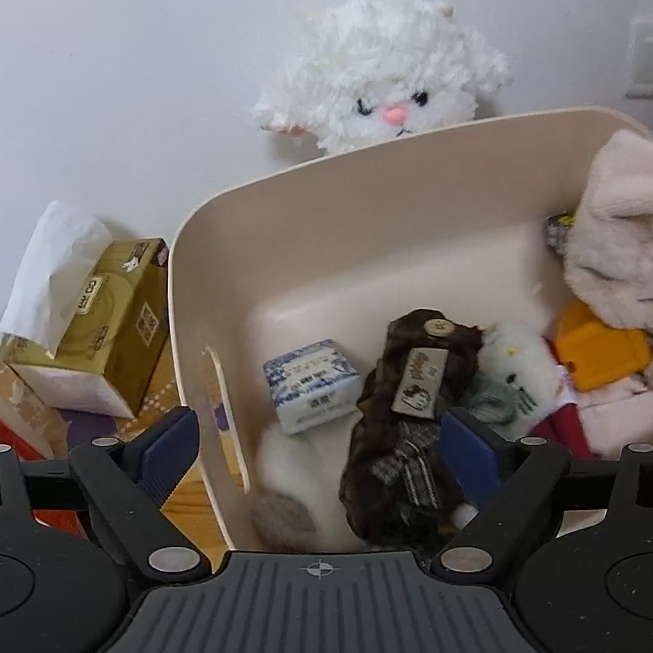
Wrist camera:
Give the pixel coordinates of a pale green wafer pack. Not in view.
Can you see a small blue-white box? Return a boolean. True
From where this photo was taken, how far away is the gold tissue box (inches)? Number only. 13
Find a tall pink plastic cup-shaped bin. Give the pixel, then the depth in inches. Not visible.
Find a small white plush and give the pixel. (515, 374)
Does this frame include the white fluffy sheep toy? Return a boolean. True
